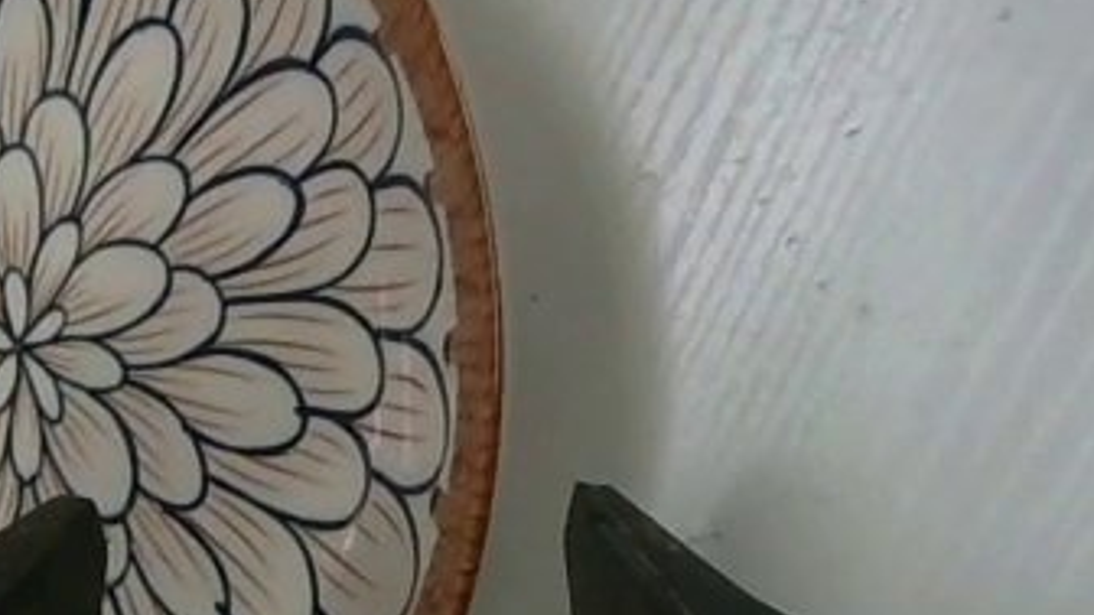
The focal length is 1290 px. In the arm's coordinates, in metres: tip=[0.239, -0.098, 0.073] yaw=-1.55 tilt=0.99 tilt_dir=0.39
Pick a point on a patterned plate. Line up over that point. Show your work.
Patterned plate: at (4, 138)
Spot straight below the gripper: (514, 480)
Error right in the image ~ -0.088 m
Error up in the image ~ 0.059 m
Image right, in the arm's axes = (cos(yaw), sin(yaw)) = (cos(-1.55), sin(-1.55)) = (0.021, -1.000)
Image up, in the arm's axes = (-sin(yaw), cos(yaw)) = (1.000, 0.021)
Move = error right * image right + error up * image up = -0.088 * (0.021, -1.000) + 0.059 * (1.000, 0.021) = (0.057, 0.089) m
Goal = tip + move = (0.239, -0.098) + (0.057, 0.089) = (0.296, -0.009) m
Length of the move = sqrt(0.057**2 + 0.089**2) = 0.106 m
Lined up before moving (within 0.02 m)? 0.106 >= 0.02, so no
